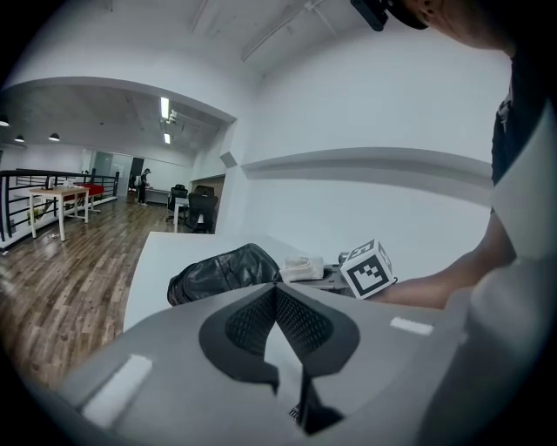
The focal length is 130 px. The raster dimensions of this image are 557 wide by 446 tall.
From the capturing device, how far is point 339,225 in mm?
834

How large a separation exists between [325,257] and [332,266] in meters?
0.678

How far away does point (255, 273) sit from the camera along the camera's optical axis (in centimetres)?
37.2

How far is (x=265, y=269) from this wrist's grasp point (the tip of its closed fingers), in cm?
27.2

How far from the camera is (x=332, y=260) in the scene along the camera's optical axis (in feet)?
2.780

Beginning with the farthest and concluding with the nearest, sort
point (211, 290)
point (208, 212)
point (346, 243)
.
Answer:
1. point (208, 212)
2. point (346, 243)
3. point (211, 290)

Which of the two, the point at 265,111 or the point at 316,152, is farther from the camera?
the point at 265,111

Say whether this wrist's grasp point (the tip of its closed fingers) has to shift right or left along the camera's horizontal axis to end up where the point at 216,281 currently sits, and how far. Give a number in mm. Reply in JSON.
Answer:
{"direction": "left", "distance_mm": 186}

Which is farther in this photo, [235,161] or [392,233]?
[235,161]

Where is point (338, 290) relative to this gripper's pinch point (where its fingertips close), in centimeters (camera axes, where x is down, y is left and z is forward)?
(6.8, -10.4, 8.8)

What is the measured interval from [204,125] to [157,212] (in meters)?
3.334

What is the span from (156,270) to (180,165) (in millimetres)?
5919

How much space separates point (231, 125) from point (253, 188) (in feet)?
3.492

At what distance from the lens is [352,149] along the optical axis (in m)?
0.651

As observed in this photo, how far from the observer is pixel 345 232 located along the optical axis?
2.642ft

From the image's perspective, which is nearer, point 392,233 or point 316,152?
point 392,233

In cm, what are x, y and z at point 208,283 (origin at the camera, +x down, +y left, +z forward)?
(19.3, 19.8, 35.6)

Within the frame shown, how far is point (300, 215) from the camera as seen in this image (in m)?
1.081

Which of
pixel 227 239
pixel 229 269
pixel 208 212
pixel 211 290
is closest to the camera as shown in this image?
pixel 211 290

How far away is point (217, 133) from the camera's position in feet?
10.597

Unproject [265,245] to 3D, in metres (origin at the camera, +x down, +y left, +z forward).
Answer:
(0.191, 0.065, 1.001)

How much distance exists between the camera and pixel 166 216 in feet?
12.051

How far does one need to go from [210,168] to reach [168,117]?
192.6 centimetres

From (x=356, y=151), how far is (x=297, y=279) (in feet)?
2.643

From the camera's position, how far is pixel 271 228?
1.322 m

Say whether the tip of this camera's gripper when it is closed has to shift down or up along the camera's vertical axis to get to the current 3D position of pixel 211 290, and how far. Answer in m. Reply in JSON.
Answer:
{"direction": "down", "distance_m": 0.145}

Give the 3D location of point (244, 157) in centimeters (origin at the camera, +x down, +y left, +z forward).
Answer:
(-80.9, 36.1, 156.3)
